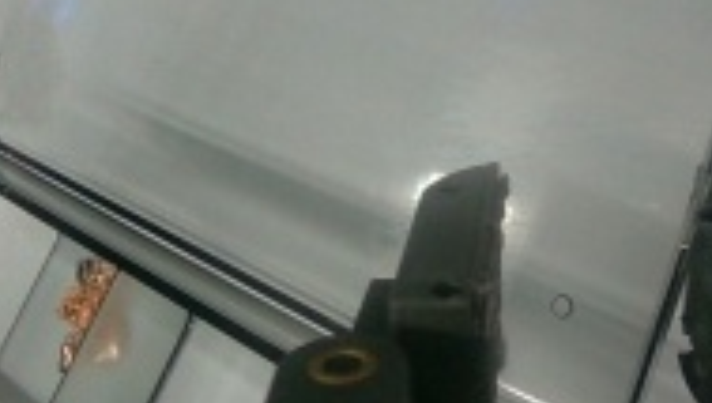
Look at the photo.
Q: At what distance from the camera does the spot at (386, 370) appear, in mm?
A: 71
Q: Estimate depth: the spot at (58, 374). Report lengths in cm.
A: 22.4
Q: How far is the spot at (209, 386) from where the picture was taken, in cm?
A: 19.4
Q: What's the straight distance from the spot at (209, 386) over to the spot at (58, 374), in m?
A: 0.052
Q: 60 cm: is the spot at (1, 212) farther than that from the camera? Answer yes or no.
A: no
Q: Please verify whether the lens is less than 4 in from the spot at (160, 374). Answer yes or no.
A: no
